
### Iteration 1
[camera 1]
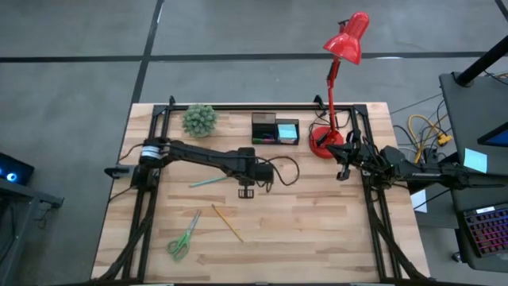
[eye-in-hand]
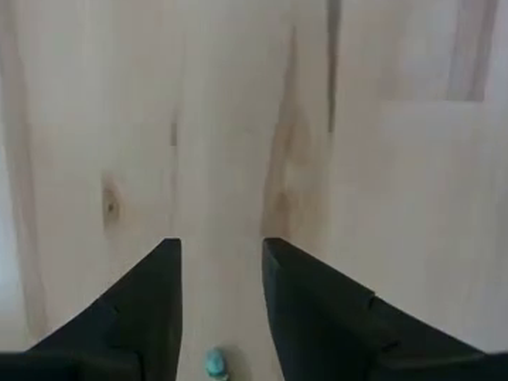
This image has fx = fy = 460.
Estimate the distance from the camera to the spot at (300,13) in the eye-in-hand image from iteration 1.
15.1 cm
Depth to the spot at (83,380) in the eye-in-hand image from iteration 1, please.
3.4 cm

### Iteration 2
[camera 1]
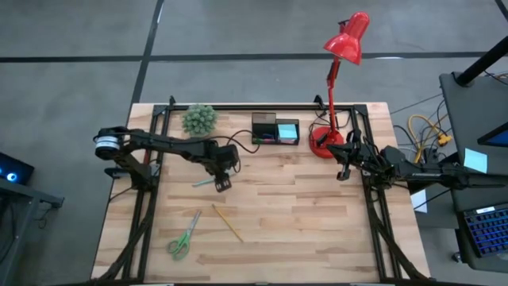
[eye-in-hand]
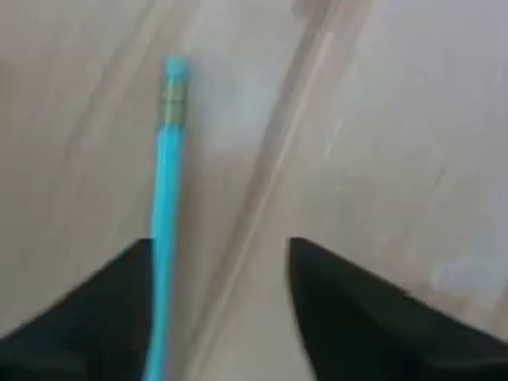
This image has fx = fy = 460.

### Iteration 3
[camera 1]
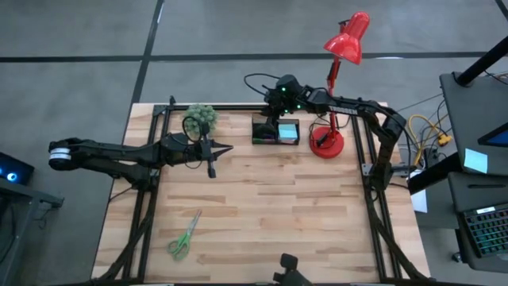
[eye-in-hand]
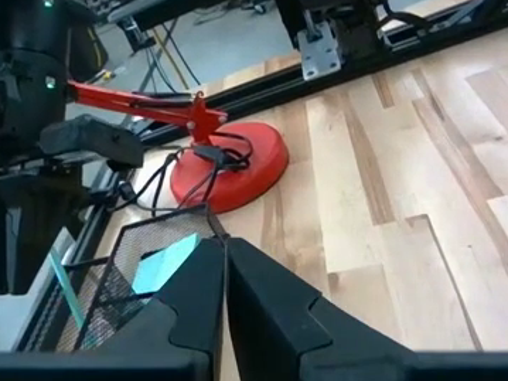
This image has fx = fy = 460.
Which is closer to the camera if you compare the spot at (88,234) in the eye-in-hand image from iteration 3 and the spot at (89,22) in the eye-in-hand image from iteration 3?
the spot at (89,22) in the eye-in-hand image from iteration 3
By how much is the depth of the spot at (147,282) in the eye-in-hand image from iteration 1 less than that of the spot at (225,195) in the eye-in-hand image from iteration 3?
41.8 cm
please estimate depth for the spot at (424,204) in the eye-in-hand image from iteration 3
41.6 cm
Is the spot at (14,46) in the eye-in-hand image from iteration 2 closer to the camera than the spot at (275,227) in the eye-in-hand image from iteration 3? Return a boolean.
true
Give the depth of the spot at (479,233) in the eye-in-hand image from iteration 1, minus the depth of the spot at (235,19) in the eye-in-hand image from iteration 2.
2.6 cm
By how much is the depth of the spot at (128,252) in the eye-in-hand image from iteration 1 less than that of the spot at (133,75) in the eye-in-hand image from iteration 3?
360.0 cm
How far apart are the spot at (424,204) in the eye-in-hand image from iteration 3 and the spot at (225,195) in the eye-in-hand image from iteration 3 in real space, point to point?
19.1 cm
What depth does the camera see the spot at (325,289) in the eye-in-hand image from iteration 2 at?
8.6 cm
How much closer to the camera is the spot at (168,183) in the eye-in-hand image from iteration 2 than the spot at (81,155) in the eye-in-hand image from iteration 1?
3.7 cm
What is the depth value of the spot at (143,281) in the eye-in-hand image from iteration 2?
8.3 cm
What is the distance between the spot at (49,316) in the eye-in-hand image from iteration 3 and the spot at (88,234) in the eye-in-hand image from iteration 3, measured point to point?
12.4 cm
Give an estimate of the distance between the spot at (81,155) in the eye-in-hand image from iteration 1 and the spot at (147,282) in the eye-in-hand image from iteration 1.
11.3 cm
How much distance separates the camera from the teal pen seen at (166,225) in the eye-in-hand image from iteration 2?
13.9 cm
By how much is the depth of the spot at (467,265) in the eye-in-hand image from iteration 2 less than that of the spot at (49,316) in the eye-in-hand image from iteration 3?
27.7 cm
